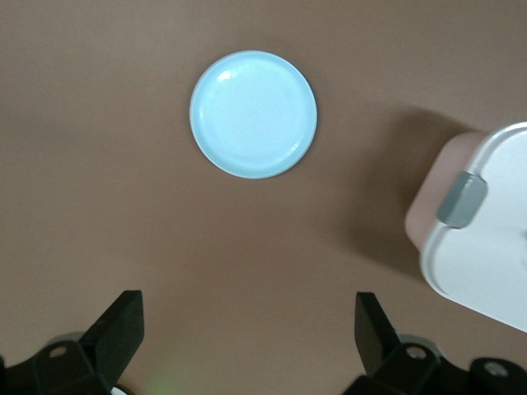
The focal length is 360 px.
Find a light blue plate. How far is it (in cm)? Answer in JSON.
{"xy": [253, 104], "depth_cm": 54.3}
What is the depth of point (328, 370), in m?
0.649
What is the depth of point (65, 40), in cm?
52.6
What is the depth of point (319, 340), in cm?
63.5
